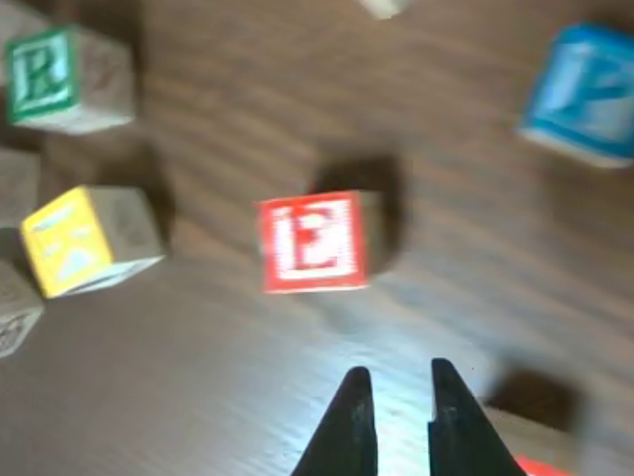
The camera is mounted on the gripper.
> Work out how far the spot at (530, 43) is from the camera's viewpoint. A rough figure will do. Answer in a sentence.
From the viewpoint of this photo, the spot at (530, 43) is 169 mm away.
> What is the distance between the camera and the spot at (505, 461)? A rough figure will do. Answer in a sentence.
In camera coordinates, the spot at (505, 461) has a depth of 62 mm.
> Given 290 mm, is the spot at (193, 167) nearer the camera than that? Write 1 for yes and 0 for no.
1
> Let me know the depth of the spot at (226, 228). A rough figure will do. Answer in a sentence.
The estimated depth of the spot at (226, 228) from the camera is 214 mm.
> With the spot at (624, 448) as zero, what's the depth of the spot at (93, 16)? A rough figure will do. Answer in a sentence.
Seen from the camera, the spot at (93, 16) lies further off than the spot at (624, 448) by about 68 mm.
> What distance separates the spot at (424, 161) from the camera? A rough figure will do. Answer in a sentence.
The depth at the spot at (424, 161) is 185 mm.
